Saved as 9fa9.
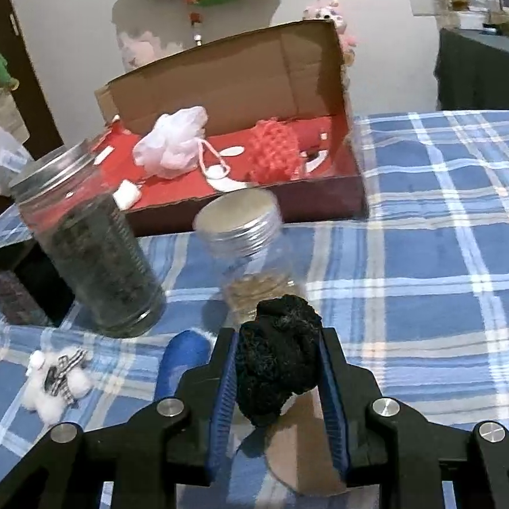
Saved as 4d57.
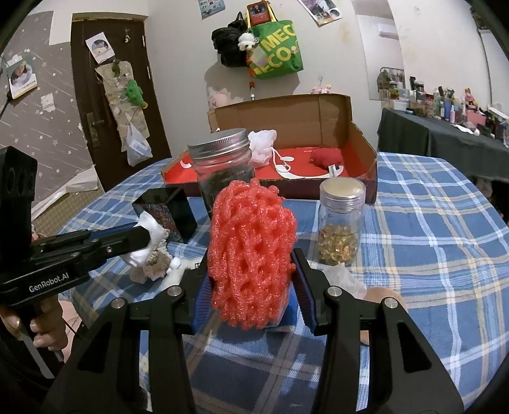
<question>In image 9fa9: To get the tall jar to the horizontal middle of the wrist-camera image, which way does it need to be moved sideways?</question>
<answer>Right.</answer>
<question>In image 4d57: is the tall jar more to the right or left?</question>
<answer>Right.</answer>
